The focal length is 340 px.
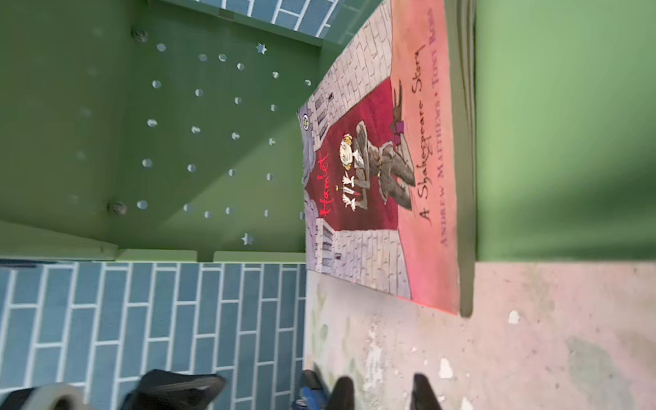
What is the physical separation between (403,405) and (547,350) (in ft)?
0.677

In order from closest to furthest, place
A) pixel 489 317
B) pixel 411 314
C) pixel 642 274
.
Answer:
pixel 642 274 → pixel 489 317 → pixel 411 314

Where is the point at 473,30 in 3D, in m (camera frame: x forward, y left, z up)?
(0.125, -0.056, 0.063)

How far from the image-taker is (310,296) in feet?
2.446

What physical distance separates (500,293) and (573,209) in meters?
0.199

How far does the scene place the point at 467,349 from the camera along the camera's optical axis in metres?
0.290

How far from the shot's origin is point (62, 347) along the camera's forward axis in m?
0.685

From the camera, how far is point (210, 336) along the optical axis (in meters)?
0.761

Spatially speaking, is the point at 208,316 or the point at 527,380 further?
the point at 208,316

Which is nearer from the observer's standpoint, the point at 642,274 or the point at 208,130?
the point at 642,274

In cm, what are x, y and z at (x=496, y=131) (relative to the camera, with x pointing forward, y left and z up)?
(11.3, -5.9, 2.4)

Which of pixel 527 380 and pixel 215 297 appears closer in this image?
pixel 527 380

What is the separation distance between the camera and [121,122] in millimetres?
280

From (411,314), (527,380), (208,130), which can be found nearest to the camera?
(527,380)

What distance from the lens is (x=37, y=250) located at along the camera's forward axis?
0.174 m

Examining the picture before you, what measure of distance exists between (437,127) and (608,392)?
183 mm

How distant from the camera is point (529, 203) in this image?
99 mm

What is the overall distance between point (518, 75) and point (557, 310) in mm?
177

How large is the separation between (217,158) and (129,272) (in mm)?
538

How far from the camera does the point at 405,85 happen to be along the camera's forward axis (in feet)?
0.491

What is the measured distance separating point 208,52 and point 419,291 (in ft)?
0.884

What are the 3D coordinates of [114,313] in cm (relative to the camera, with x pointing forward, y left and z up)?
(71.5, 39.3, -18.9)

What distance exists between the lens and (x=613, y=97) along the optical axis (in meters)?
0.074
